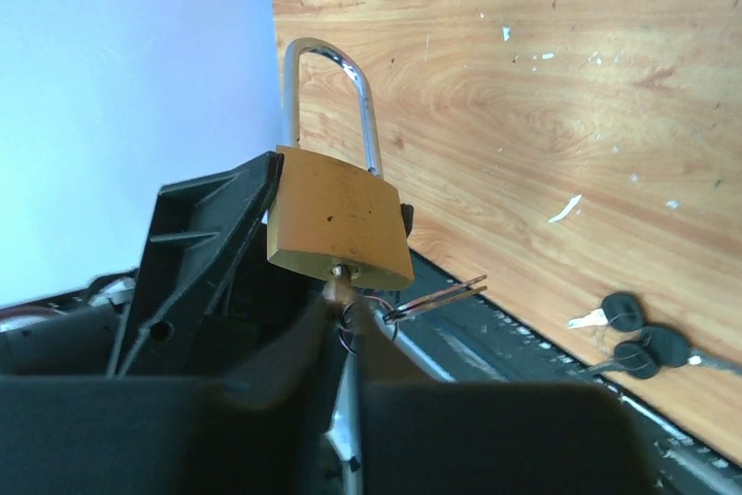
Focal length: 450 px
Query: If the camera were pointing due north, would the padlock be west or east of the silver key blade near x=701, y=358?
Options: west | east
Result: west
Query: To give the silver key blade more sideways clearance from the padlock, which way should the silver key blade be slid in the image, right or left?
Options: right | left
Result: right
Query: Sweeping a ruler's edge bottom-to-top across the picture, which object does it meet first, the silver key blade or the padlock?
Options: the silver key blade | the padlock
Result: the silver key blade
